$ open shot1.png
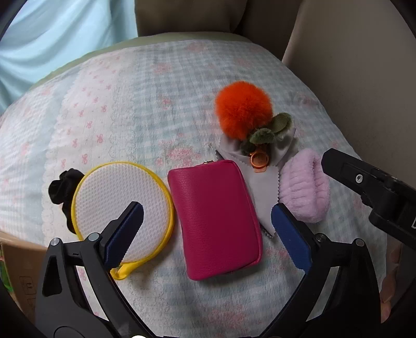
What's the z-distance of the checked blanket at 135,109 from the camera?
8.6 in

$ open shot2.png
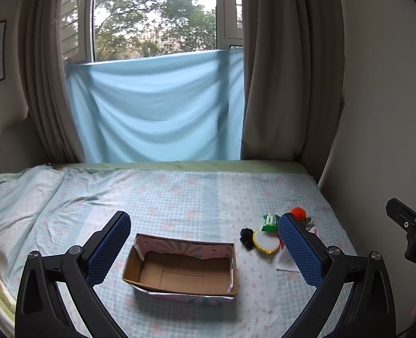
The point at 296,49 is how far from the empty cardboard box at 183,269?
40.6 in

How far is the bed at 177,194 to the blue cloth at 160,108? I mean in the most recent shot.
23.3 in

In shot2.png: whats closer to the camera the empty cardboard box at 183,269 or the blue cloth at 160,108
the empty cardboard box

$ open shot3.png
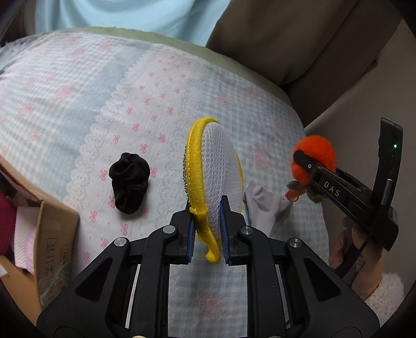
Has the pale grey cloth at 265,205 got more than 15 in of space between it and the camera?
no

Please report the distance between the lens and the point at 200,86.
13.7 in

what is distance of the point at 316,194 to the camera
6.9 in

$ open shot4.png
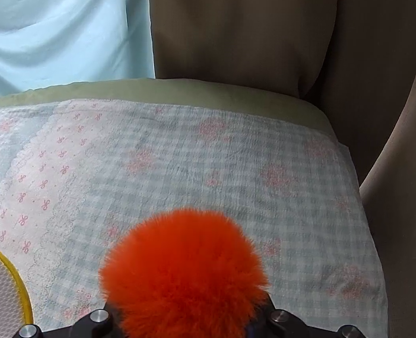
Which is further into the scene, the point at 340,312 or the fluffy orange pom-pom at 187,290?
the point at 340,312

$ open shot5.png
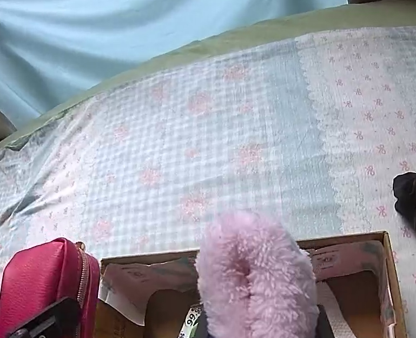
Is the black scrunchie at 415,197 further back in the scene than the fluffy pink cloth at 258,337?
yes

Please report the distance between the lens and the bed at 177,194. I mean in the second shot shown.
31.9 in

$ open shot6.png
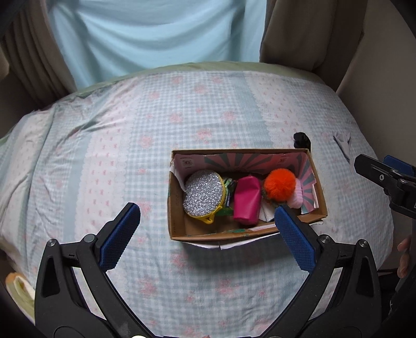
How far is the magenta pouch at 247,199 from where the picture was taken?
12.7 in

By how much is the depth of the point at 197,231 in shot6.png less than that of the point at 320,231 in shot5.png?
2.3 in

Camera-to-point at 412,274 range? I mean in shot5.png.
12.4 in

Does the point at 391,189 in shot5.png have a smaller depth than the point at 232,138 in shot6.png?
yes

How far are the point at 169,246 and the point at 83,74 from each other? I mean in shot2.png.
48.5 in

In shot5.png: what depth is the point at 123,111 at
27.9 in

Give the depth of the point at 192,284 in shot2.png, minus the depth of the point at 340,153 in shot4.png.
5.2 in

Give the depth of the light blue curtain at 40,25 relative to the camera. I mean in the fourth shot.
23.2 in

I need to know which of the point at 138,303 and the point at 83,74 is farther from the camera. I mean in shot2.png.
the point at 83,74

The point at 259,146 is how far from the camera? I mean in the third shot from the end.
13.4 in

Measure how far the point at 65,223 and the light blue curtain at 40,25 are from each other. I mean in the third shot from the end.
31.2 in

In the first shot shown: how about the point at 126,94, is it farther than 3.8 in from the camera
yes

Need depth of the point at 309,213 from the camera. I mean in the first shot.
4.8 in

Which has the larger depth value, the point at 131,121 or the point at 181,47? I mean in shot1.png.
the point at 181,47

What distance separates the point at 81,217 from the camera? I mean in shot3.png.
6.1 in

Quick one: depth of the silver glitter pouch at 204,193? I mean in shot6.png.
13.1 in

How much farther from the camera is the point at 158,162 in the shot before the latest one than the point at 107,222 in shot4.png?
12.9 in

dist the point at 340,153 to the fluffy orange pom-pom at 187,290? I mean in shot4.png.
13.9 in

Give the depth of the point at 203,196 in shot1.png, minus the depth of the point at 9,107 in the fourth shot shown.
-13.1 in

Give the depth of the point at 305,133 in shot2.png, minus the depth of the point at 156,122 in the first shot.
27.3 in

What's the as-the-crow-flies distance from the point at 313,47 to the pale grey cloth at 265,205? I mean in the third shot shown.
21.9 in

